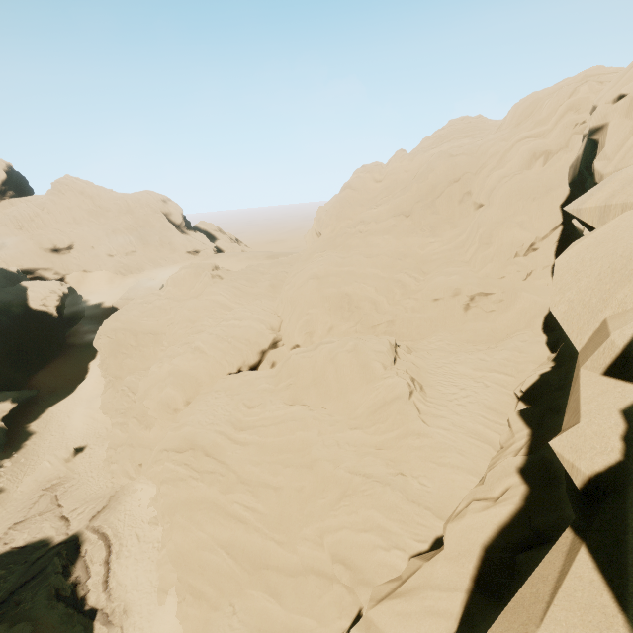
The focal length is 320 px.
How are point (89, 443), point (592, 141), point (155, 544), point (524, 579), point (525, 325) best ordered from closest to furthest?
1. point (524, 579)
2. point (592, 141)
3. point (525, 325)
4. point (155, 544)
5. point (89, 443)

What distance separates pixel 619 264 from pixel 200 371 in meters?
25.8

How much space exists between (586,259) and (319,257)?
2477cm

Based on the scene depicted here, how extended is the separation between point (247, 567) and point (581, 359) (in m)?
18.6

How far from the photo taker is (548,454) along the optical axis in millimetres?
6207

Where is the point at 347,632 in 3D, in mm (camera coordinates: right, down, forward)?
(1111, 11271, 11289)

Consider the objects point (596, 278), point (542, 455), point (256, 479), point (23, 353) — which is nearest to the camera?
point (596, 278)

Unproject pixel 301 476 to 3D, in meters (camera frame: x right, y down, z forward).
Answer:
(-0.78, 8.13, 16.11)

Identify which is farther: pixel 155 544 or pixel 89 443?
pixel 89 443

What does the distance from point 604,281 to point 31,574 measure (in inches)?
1409

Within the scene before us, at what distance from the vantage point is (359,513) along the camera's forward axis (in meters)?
12.5

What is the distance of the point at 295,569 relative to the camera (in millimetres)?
14766

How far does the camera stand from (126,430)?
3331cm

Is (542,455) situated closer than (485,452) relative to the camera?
Yes

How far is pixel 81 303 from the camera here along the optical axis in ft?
189

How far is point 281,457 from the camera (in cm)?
1744

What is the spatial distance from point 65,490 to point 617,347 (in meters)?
40.2

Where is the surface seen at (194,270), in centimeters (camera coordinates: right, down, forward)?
(-1471, -554, 3812)

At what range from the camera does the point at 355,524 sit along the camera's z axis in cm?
1266

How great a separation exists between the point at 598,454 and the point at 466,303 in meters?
21.2

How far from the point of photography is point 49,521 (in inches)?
1040

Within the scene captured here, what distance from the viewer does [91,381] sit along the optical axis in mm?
44938

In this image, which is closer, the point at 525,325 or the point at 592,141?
the point at 592,141
